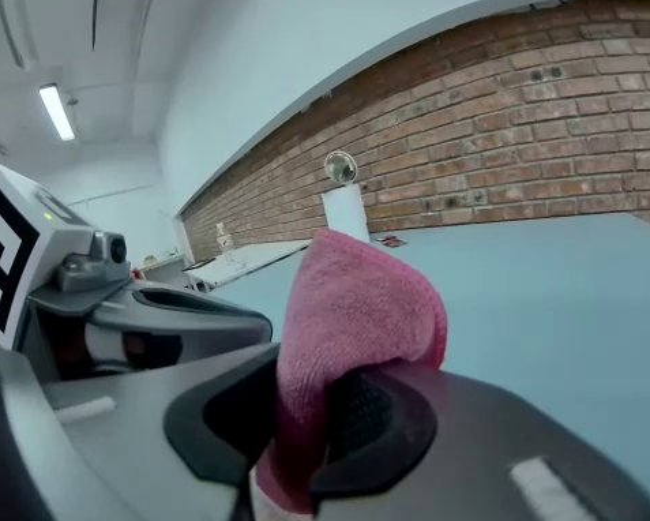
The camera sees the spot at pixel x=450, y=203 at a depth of 26.0 inches.
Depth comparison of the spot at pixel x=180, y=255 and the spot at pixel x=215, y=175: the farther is the spot at pixel x=180, y=255.
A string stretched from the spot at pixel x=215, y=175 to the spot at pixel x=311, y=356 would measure 73.3 inches.
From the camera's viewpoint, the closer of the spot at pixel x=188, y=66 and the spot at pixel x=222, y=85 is the spot at pixel x=222, y=85.
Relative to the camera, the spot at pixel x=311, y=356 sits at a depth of 3.1 inches.
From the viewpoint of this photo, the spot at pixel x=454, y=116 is 21.1 inches away.
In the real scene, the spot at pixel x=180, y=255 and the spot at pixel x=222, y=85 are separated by 106.7 inches, point to point.
